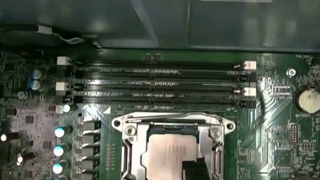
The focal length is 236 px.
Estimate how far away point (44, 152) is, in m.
0.194
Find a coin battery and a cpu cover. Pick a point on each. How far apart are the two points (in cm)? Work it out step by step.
Coin battery: pixel (307, 101), depth: about 19.3 cm
Cpu cover: pixel (130, 156), depth: about 19.0 cm
Gap in the image plane: about 15.3 cm
Depth gap = 19.3 - 19.0 = 0.3 cm
Distance = sqrt(gap in the image plane^2 + depth gap^2) = sqrt(15.3^2 + 0.3^2) = 15.3 cm
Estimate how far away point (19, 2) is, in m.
0.111
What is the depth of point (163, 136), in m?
0.188
